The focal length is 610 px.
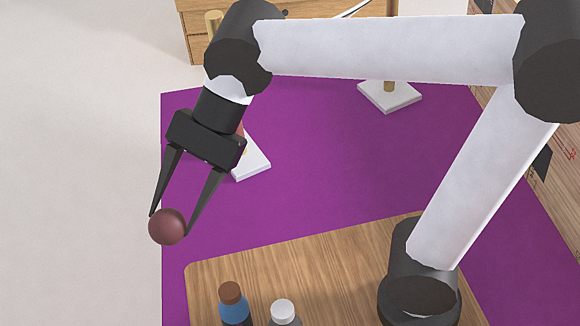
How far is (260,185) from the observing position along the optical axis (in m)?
1.126

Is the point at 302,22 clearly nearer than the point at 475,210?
No

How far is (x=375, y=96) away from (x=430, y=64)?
2.107 ft

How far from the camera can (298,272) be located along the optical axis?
978mm

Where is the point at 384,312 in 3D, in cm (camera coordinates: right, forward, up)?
(13.6, 87.5, -21.4)

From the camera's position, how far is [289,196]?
1.101 m

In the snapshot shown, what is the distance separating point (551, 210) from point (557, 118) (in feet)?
2.008

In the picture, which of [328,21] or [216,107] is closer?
[328,21]

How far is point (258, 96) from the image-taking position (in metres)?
1.320

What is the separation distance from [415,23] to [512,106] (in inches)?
5.19

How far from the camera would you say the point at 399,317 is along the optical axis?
2.844 ft

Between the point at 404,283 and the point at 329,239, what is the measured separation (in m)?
0.247

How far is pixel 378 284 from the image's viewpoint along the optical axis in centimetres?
95.0

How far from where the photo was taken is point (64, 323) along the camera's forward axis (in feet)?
5.937

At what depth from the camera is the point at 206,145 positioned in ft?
2.768

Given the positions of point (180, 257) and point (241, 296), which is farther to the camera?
point (180, 257)

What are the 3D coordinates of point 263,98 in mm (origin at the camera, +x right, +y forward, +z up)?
(-56, 1312, 139)
